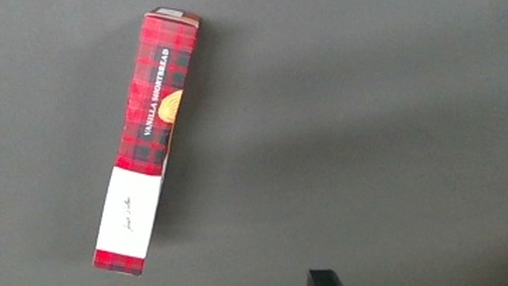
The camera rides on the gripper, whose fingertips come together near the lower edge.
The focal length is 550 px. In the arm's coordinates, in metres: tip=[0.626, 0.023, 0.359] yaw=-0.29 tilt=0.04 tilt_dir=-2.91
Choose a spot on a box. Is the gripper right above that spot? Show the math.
Box: at (150, 135)
Spot straight below the gripper: (179, 107)
Offset right in the picture ≈ -0.023 m
Offset up in the picture ≈ -0.021 m
Picture right, in the arm's axes = (cos(yaw), sin(yaw)) = (cos(-0.29), sin(-0.29)) = (0.958, -0.286)
Picture up, in the arm's axes = (-sin(yaw), cos(yaw)) = (0.286, 0.958)
Move = offset right · picture right + offset up · picture up = -0.023 · (0.958, -0.286) + (-0.021) · (0.286, 0.958) = (-0.028, -0.014) m
Goal = tip + move = (0.626, 0.023) + (-0.028, -0.014) = (0.598, 0.009) m
Length of the move = √((-0.028)² + (-0.014)²) = 0.031 m
Lined up (within 0.02 m)? 0.031 ≥ 0.02, so no
